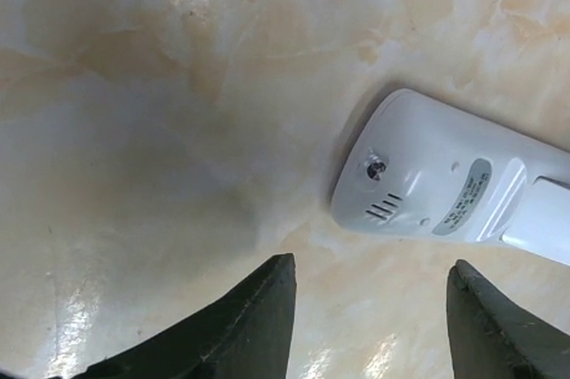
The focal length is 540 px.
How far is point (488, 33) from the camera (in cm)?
16.4
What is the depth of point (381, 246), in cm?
19.3
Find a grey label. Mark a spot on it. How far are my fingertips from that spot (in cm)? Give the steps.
Where the fingertips would meet: pixel (366, 273), depth ≈ 14.9 cm
Grey label: pixel (477, 181), depth ≈ 16.4 cm
Forward = object depth - fingertip depth = 16.4 - 14.9 = 1.5 cm
Right of the fingertips ≈ 3.4 cm
Down from the fingertips ≈ -2.6 cm
Straight-line distance = √(forward² + right² + down²) = √(1.5² + 3.4² + (-2.6)²) = 4.5 cm
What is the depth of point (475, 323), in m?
0.10
